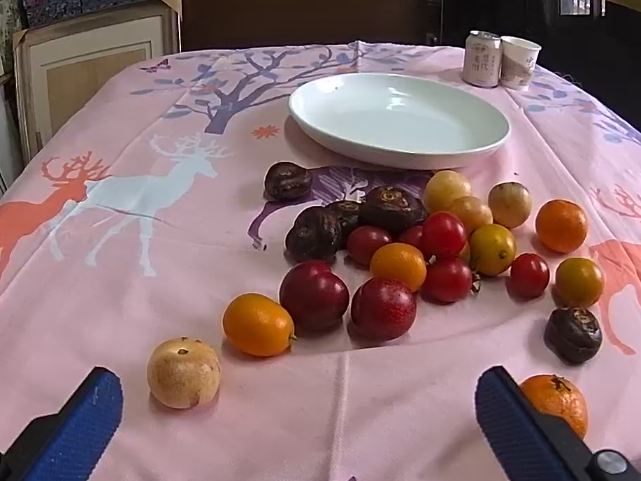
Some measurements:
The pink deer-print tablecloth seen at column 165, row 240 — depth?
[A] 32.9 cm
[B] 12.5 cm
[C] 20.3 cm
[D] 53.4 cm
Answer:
[A]
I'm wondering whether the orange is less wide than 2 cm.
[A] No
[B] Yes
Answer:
[A]
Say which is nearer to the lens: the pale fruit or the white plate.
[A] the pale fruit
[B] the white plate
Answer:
[A]
